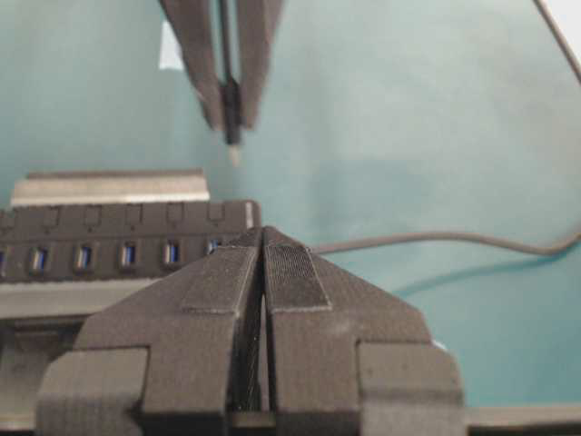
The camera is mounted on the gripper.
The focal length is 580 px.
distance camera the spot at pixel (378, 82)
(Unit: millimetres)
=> 454 millimetres
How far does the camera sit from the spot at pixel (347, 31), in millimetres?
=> 493 millimetres
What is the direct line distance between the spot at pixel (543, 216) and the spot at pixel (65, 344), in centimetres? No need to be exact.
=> 30 centimetres
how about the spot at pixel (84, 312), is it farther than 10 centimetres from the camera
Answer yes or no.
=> yes
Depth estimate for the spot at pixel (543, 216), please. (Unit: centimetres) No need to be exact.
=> 38 centimetres
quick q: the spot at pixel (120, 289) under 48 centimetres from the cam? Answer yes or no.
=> yes
